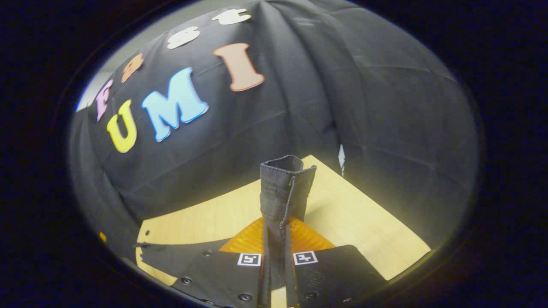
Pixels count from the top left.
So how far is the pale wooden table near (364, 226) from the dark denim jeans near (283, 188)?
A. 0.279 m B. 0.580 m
A
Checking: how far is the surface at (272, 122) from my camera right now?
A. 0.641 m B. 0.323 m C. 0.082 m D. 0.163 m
A
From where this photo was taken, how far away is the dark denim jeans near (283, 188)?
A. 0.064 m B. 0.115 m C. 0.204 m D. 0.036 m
B
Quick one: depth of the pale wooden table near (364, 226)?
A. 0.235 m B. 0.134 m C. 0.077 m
A
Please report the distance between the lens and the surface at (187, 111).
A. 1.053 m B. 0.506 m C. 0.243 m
B
